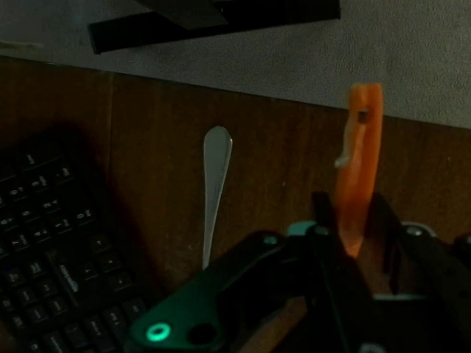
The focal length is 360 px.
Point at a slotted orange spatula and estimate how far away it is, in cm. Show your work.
Location: (362, 166)
Edge pixels: (335, 166), (377, 172)
Span in pixels = sqrt((377 - 335)^2 + (172 - 166)^2) = 42 px
Actual span: about 1.8 cm
Distance from the camera = focal length * actual span / span in pixels = 360 * 1.8 / 42 = 15.4 cm
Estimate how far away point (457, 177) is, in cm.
30.7
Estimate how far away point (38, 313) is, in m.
0.313
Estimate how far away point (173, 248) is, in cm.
32.4
